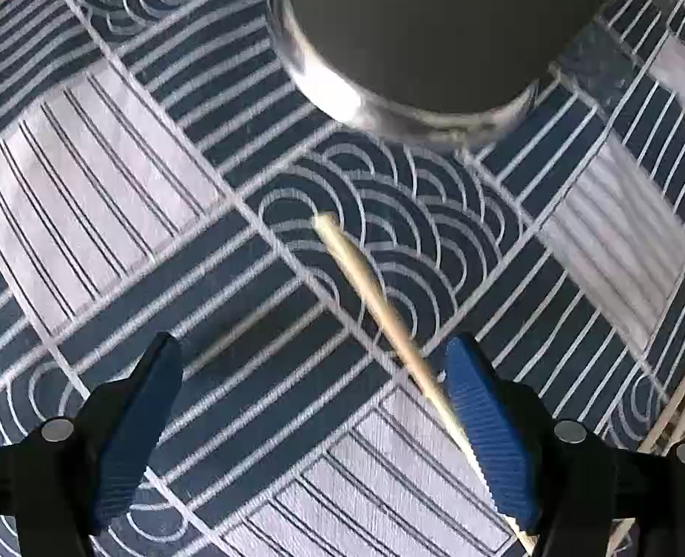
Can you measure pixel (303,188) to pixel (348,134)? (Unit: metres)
0.026 m
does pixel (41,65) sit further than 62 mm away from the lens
yes
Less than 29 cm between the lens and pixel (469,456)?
yes
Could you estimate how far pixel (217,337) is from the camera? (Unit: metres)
0.128 m
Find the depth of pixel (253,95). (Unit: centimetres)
14.5 cm
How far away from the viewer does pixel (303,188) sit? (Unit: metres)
0.143 m
